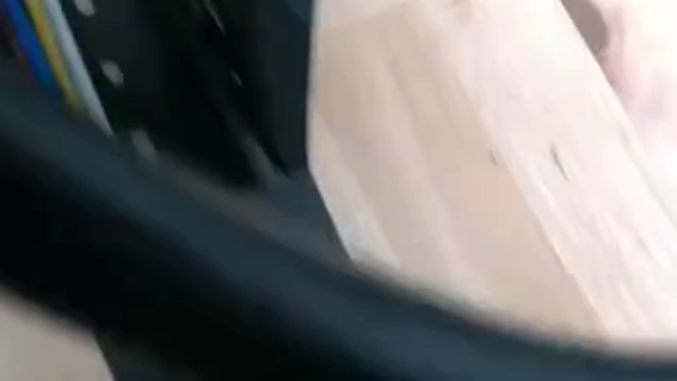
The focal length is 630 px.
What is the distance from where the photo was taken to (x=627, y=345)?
18.4cm

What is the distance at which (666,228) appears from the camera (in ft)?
0.645

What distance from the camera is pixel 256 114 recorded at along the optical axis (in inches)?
4.91

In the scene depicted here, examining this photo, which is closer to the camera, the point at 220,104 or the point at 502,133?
the point at 220,104

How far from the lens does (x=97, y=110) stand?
0.426 feet

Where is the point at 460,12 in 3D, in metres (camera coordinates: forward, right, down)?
(0.201, 0.037, -0.054)

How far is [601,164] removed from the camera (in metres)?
0.198

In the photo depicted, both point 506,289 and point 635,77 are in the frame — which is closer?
point 506,289

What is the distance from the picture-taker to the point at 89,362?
15.3 cm

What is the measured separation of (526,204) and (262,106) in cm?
9.9

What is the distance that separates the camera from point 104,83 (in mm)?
131

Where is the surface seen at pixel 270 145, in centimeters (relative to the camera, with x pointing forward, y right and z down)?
(12.6, -1.4, -0.9)

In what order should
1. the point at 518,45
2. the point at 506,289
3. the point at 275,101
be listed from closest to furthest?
1. the point at 275,101
2. the point at 506,289
3. the point at 518,45

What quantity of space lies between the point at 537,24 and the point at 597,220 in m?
0.063

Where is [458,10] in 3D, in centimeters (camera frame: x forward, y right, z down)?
(20.1, 3.6, -5.4)

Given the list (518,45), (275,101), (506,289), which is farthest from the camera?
(518,45)

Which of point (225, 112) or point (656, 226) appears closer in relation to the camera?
point (225, 112)

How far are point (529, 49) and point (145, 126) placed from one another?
0.125 metres

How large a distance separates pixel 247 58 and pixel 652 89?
0.478 ft

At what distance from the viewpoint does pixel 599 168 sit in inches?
7.76

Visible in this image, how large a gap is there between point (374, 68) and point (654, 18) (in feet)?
0.312

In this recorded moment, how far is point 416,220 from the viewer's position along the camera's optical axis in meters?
0.181

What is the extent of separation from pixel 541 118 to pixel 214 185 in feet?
0.364
